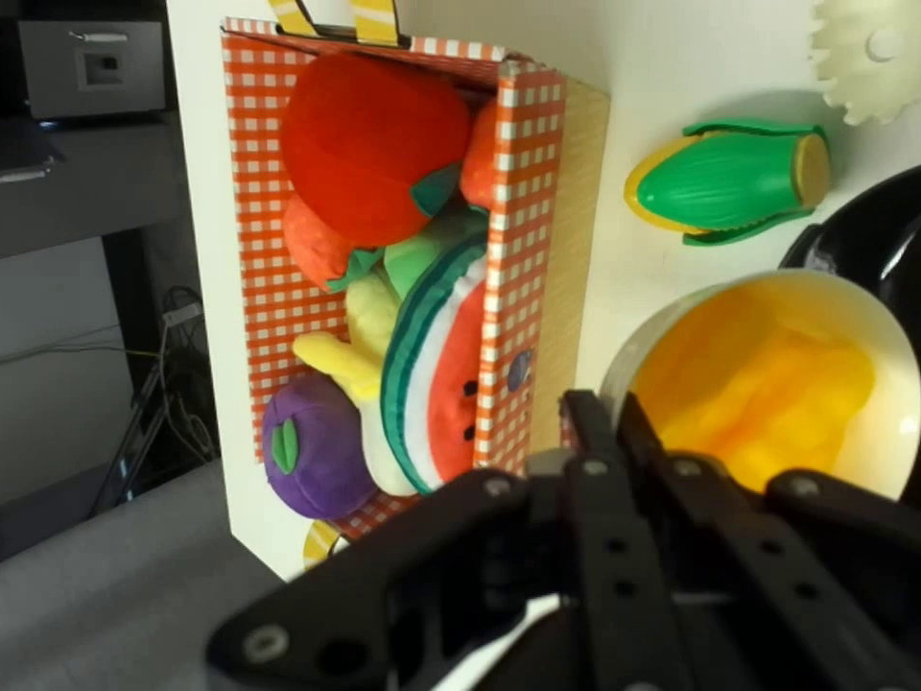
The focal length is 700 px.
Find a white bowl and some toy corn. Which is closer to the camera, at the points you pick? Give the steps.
White bowl: at (894, 421), depth ≈ 18.6 cm
Toy corn: at (722, 181), depth ≈ 25.9 cm
Depths: 18.6 < 25.9
Closer: white bowl
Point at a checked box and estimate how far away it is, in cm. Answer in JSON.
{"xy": [525, 250], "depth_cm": 28.5}
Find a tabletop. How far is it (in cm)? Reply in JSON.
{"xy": [693, 67], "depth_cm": 29.0}
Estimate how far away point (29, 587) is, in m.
1.498
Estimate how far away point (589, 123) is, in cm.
30.4
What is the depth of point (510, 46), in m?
0.345
